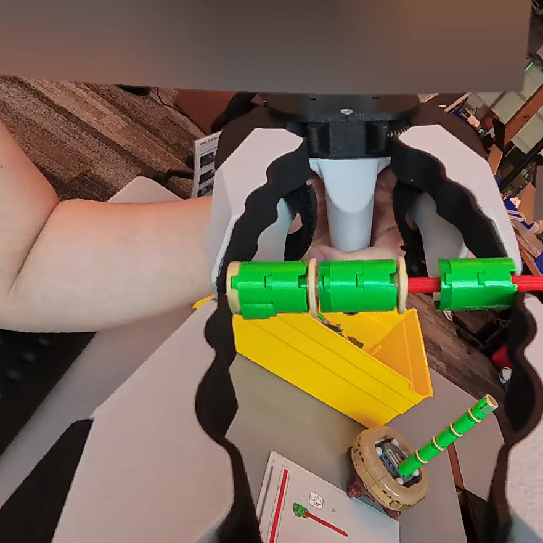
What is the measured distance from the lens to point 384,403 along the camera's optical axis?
595mm

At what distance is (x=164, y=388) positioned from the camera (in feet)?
0.327

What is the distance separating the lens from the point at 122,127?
8.454ft

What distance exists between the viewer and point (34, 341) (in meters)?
0.440

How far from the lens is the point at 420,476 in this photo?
1.713 feet

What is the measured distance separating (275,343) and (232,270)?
43.9cm

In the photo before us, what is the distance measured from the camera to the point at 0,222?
1.290ft

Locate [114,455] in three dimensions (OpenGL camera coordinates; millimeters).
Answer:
(-24, -31, -85)

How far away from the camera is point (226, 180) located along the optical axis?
19.2 cm

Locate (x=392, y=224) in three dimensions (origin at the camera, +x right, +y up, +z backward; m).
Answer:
(0.064, 0.023, -0.254)

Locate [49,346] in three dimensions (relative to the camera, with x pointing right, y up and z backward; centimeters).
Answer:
(-17.2, -6.6, -44.4)

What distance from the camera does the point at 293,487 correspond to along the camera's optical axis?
0.482 m

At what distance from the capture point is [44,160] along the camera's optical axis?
202.5 centimetres
